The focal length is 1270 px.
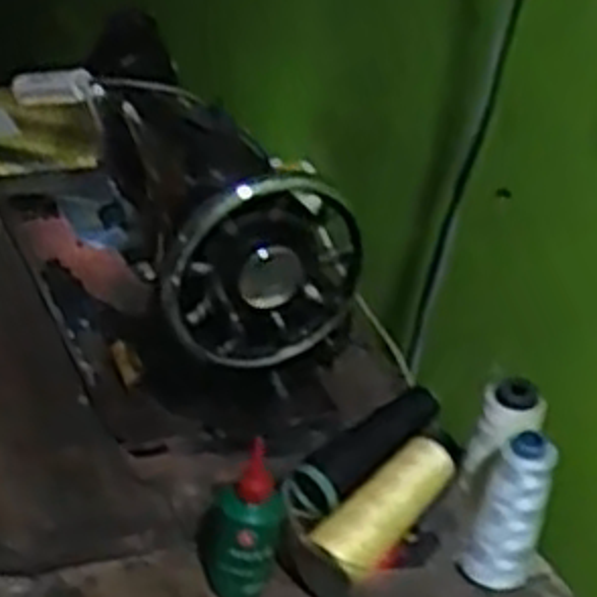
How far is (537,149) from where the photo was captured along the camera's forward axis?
89.5cm

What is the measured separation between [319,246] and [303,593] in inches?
8.82

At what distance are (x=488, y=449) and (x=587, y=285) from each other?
12.8 cm

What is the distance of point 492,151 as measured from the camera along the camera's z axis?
92.0 centimetres

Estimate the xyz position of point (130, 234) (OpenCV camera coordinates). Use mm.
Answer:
(-152, -57, 1151)

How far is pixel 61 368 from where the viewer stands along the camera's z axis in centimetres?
93.2

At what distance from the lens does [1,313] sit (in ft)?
3.243

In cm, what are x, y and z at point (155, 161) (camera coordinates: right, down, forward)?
(-11.7, -11.1, 104.6)

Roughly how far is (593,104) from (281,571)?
357 mm

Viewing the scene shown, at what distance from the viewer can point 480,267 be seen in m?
0.958

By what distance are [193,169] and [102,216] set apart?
1.102ft

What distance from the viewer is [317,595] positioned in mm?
793

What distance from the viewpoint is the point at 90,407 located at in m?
0.914

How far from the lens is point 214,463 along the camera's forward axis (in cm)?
87.4

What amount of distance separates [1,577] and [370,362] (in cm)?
34.5

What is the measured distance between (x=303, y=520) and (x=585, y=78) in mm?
331

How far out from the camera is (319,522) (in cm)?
79.4

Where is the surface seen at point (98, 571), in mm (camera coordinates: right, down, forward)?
(-129, 176, 800)
